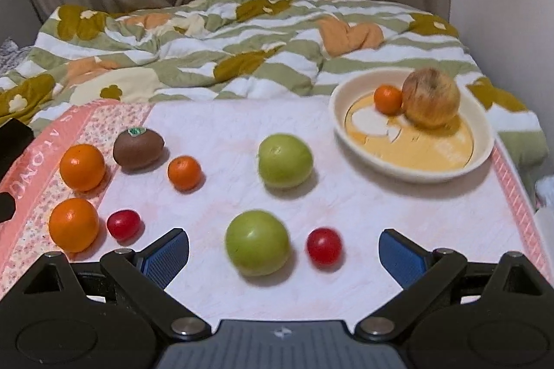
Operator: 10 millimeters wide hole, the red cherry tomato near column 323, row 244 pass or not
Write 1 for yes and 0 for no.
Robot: 0
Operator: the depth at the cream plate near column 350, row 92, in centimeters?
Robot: The cream plate near column 350, row 92 sits about 39.9 centimeters away.
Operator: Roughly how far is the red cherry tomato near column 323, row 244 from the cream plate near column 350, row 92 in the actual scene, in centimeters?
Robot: I'd say 21.8 centimeters.
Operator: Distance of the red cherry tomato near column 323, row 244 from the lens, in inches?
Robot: The depth is 9.9 inches.
